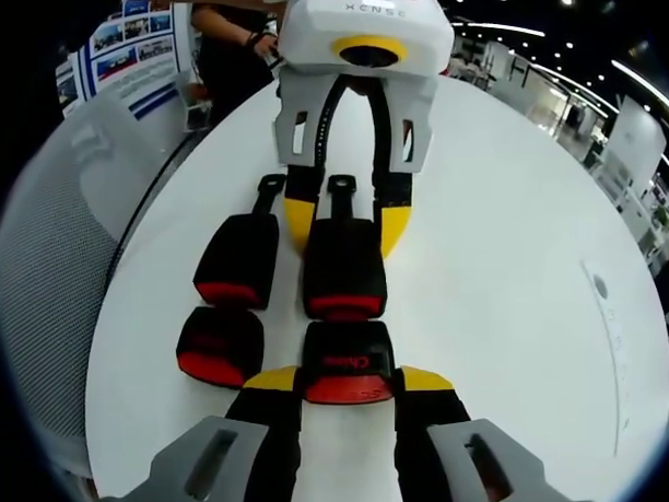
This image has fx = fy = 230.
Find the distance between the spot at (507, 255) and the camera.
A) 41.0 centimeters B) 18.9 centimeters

B)

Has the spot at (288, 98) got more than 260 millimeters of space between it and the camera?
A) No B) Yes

A)

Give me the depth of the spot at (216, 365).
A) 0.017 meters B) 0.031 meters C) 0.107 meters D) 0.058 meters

C)

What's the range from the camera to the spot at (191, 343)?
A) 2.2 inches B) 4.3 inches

B)

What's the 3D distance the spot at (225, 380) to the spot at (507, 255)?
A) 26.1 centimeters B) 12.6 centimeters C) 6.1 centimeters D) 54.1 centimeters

A)

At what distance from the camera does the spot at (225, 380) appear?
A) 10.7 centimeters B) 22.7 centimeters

A)

